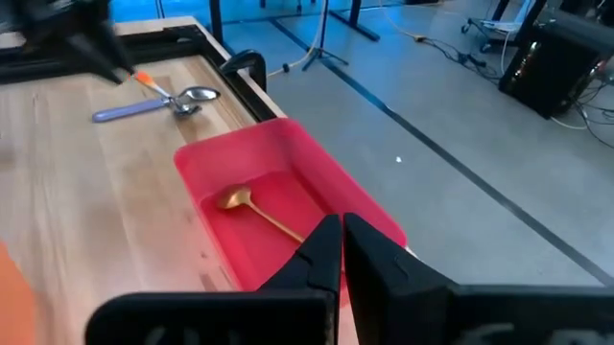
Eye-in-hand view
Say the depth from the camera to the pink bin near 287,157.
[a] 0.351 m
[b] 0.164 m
a
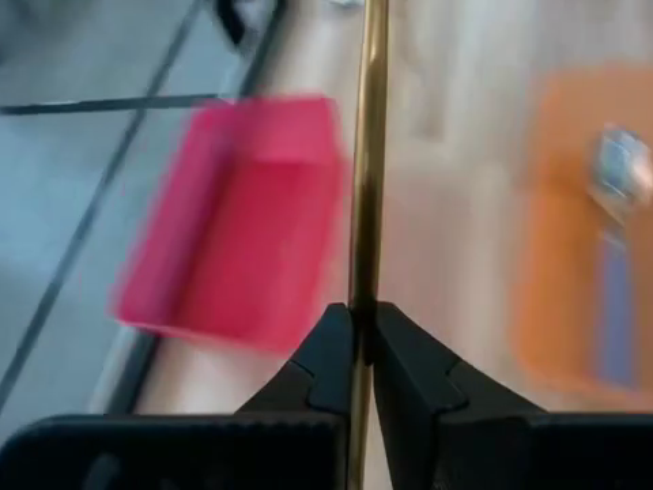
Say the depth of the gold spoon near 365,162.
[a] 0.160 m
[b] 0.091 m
b
